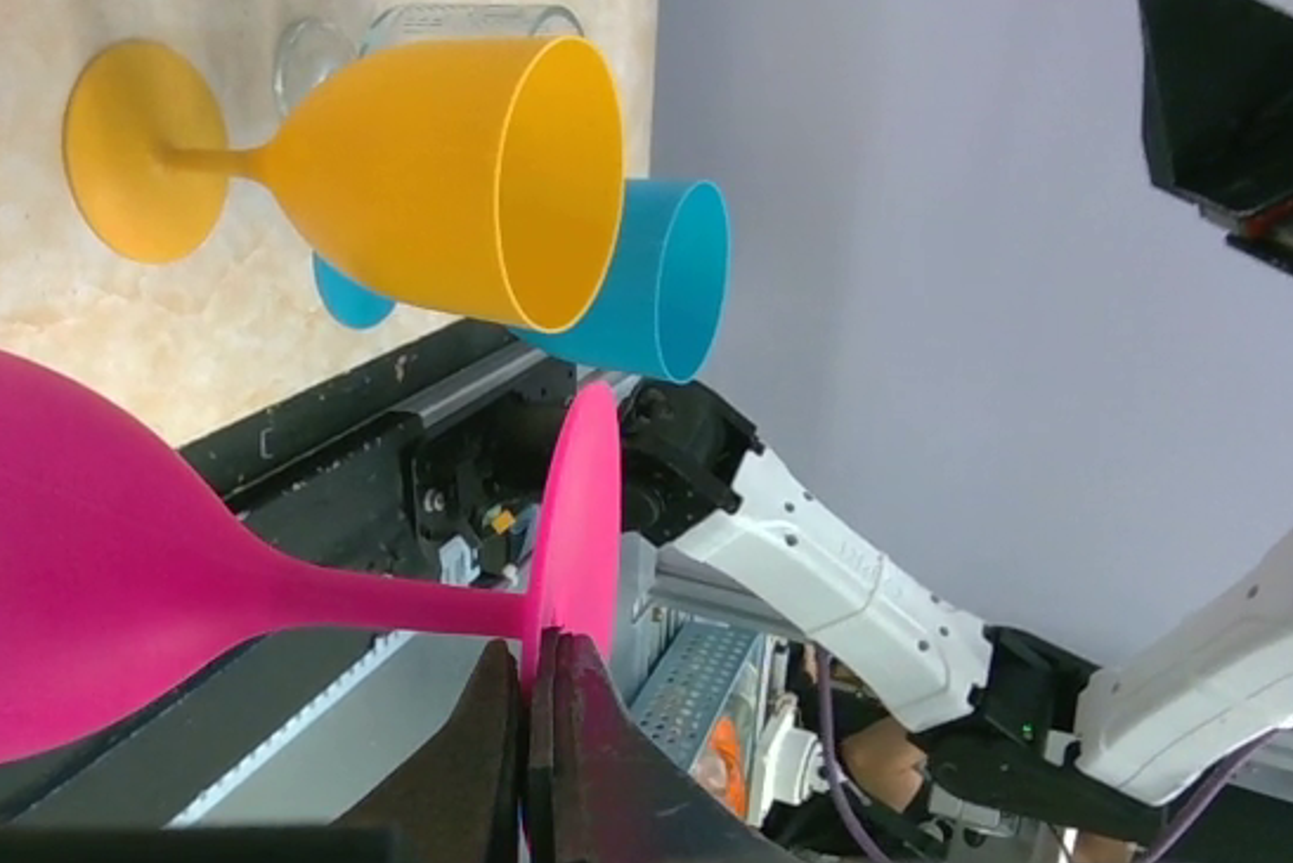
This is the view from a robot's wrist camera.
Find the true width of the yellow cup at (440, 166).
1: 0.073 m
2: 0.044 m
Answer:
1
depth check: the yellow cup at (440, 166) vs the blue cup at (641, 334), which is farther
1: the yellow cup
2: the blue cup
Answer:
2
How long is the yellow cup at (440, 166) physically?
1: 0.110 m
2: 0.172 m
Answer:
1
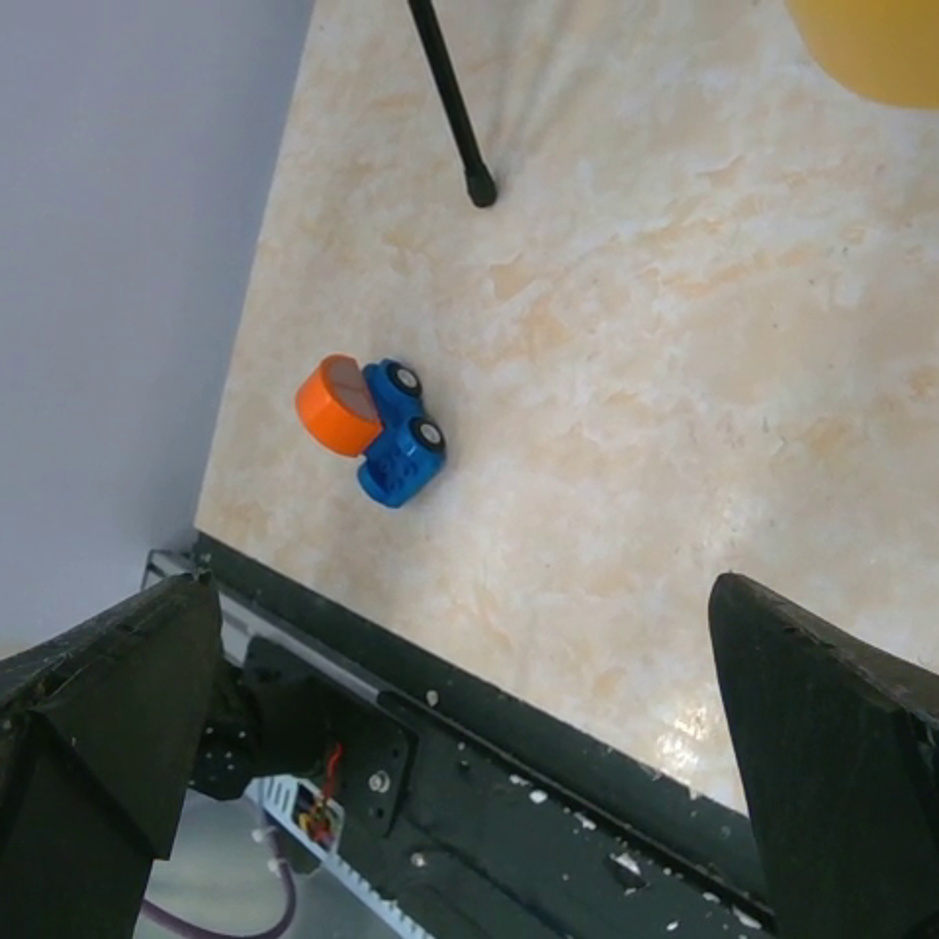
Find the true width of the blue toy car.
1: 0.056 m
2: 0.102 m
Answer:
2
